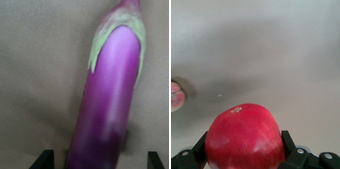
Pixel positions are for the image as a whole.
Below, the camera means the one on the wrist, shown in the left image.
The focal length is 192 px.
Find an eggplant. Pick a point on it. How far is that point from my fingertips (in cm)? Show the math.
Where the fingertips would meet: pixel (100, 164), depth ≈ 16.4 cm
Eggplant: pixel (111, 100), depth ≈ 12.1 cm
Ahead = object depth − fingertip depth = 12.1 − 16.4 = -4.3 cm
Right of the fingertips ≈ 1.0 cm
Down from the fingertips ≈ -5.7 cm
Straight-line distance = √(ahead² + right² + down²) = √((-4.3)² + 1.0² + (-5.7)²) = 7.2 cm
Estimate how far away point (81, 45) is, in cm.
14.9
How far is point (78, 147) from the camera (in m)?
0.129
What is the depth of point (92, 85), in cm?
12.4
